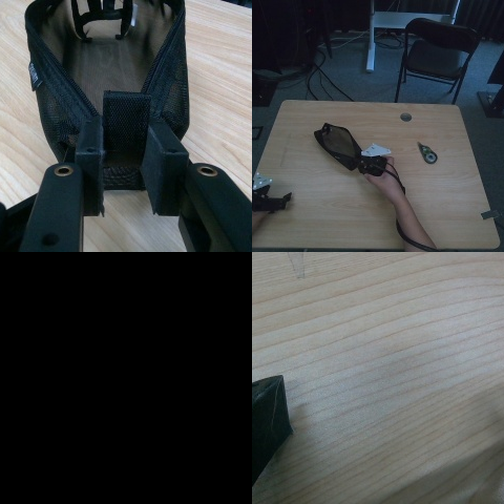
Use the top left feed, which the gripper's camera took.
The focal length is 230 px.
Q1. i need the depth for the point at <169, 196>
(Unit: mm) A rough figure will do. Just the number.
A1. 80

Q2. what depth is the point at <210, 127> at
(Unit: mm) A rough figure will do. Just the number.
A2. 192

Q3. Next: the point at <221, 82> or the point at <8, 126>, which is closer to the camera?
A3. point at <8, 126>

